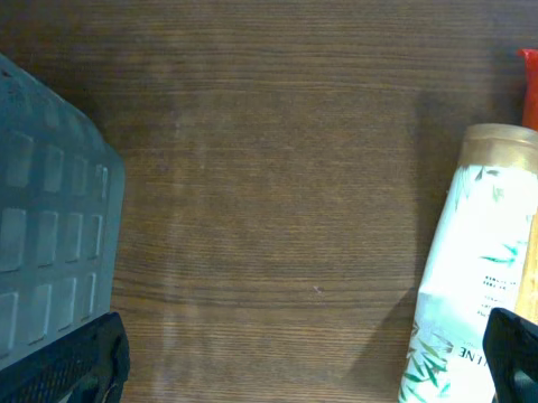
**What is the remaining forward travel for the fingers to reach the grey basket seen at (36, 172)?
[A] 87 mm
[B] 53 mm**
[A]

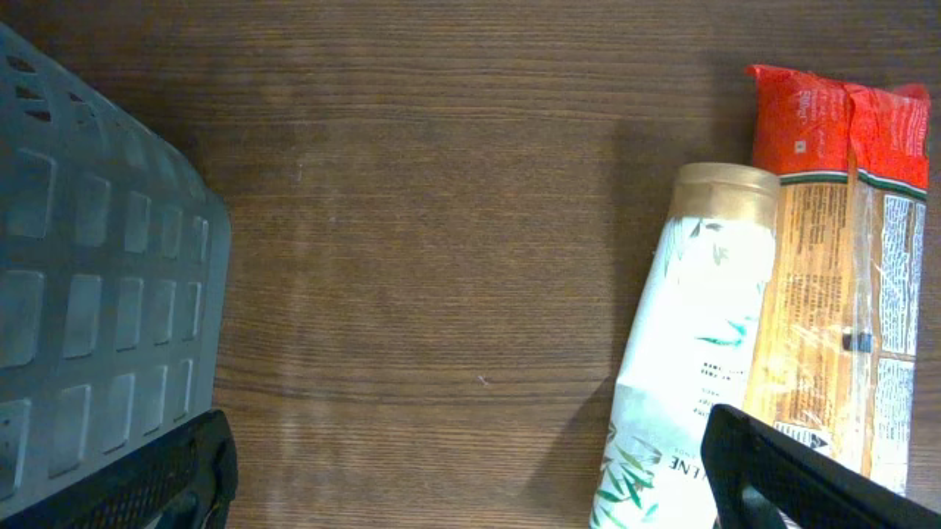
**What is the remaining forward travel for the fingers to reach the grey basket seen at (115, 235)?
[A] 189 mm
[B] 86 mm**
[B]

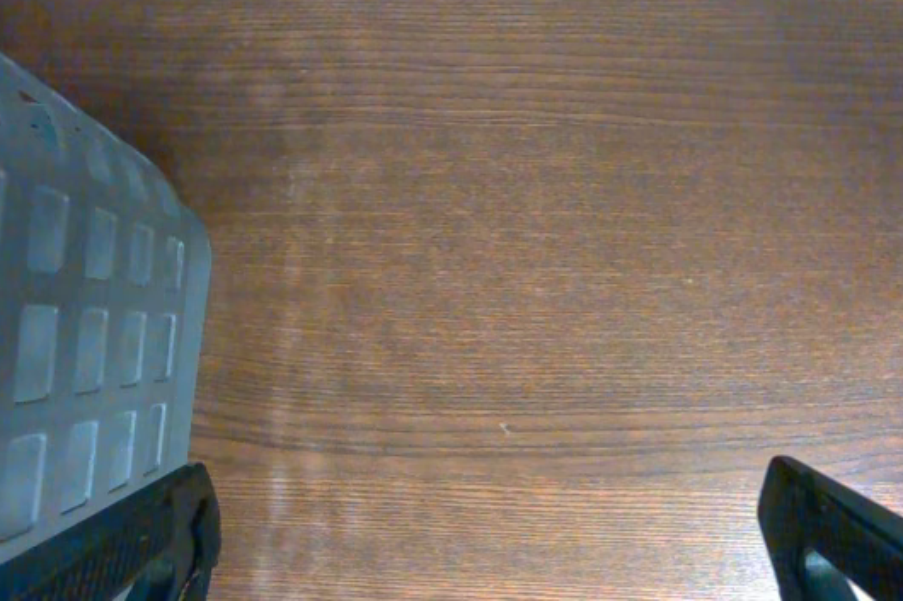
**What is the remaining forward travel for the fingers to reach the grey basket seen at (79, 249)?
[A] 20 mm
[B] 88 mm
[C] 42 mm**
[B]

